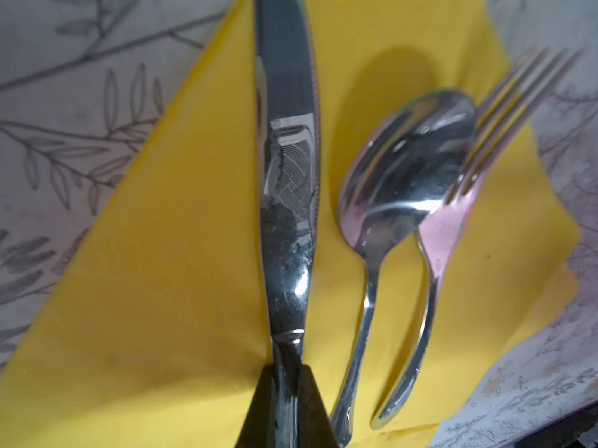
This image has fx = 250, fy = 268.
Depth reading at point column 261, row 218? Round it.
7cm
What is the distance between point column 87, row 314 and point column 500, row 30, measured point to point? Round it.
13cm
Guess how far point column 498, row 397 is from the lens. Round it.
18cm
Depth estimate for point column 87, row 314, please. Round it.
6cm
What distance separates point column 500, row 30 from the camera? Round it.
7cm
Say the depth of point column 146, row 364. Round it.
7cm
